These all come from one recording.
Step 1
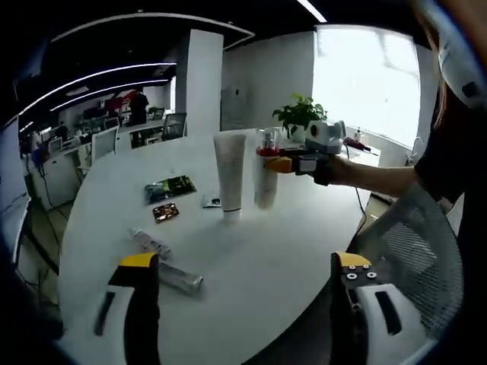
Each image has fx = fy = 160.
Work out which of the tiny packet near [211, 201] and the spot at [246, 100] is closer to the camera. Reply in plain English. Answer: I'd say the tiny packet near [211, 201].
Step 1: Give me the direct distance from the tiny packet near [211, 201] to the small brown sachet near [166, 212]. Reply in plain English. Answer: My estimate is 121 mm.
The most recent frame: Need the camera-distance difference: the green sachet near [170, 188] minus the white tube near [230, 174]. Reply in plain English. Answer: The green sachet near [170, 188] sits 161 mm further back.
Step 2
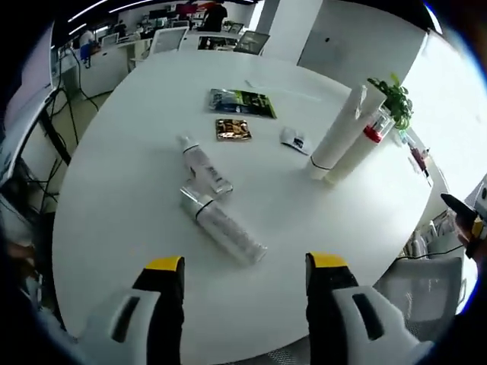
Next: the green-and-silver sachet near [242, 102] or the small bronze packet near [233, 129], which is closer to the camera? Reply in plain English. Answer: It looks like the small bronze packet is nearer.
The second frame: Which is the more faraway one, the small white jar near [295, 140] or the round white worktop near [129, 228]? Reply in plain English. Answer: the small white jar
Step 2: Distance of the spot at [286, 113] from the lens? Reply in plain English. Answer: I'd say 375 mm.
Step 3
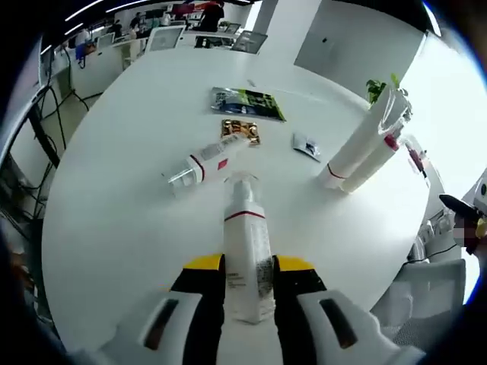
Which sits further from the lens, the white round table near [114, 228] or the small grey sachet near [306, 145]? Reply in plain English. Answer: The small grey sachet, I'd say.
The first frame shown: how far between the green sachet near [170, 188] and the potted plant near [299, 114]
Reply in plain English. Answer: Around 901 mm.
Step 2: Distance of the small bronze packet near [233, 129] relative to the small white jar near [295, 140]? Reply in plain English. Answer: That's roughly 128 mm.
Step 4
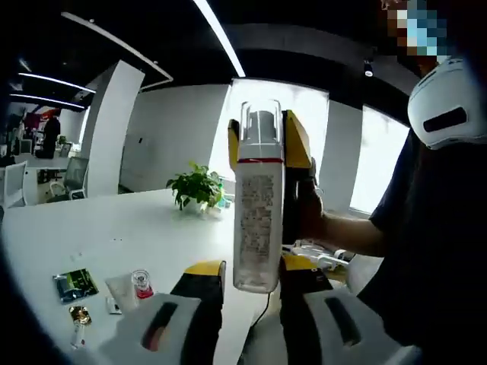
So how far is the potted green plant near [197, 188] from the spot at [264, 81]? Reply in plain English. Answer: The distance is about 2367 mm.
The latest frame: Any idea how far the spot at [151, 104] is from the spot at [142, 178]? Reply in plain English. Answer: Estimated: 1683 mm.
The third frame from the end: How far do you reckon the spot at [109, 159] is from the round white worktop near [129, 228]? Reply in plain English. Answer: My estimate is 136 mm.
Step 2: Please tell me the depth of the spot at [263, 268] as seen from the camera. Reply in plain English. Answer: Its depth is about 171 mm.
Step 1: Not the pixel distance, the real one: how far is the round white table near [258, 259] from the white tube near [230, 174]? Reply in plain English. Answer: About 162 mm.
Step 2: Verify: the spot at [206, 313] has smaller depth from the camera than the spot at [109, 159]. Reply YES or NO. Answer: YES.
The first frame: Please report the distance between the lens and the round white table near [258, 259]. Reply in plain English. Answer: 258 mm.
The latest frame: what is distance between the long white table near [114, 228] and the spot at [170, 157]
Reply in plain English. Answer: It comes to 2433 mm.
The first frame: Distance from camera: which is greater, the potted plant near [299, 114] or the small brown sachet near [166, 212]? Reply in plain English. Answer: The potted plant, I'd say.
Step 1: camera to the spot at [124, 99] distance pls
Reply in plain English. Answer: It's about 3214 mm away.
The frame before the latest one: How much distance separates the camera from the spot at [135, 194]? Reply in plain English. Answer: 159 mm from the camera.
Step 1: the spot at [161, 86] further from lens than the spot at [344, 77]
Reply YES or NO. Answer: YES.
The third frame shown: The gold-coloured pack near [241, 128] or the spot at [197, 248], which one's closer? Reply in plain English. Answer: Closer: the spot at [197, 248]
